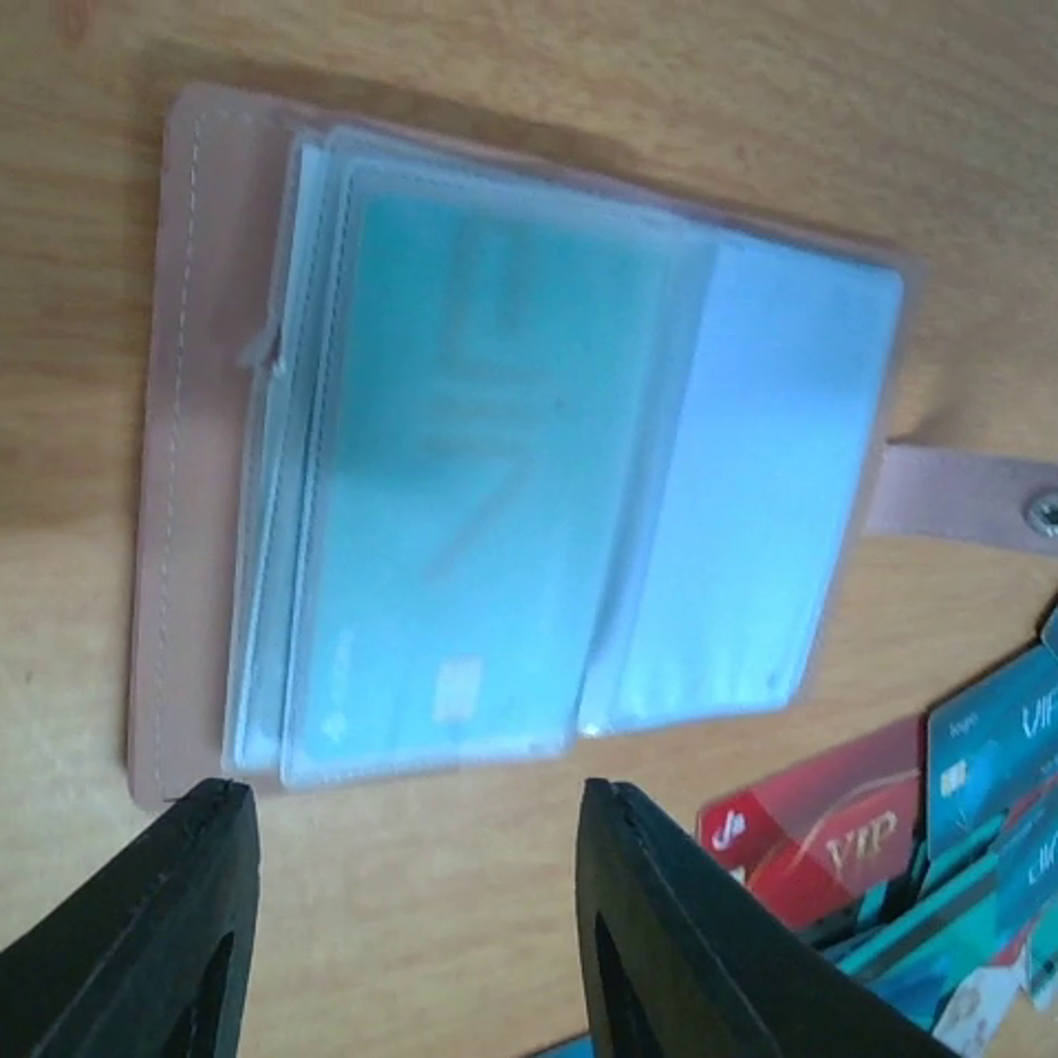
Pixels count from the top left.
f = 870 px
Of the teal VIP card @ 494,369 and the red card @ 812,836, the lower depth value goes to the teal VIP card.
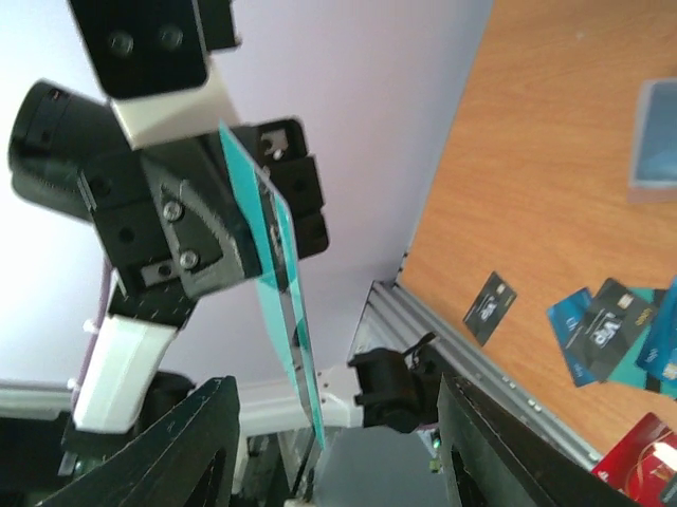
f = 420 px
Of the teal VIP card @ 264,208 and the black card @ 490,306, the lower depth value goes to the teal VIP card.
